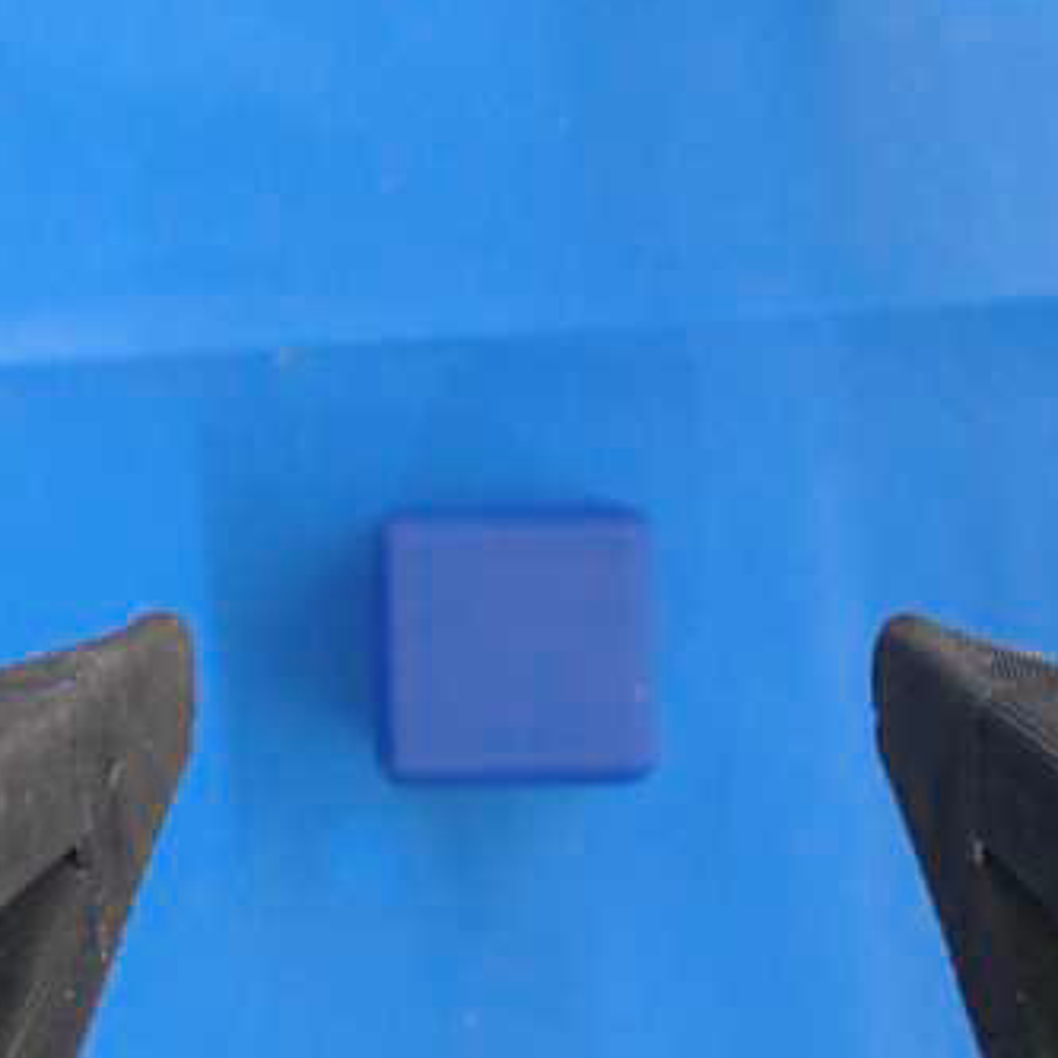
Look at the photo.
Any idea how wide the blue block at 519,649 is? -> 39 mm
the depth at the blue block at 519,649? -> 291 mm
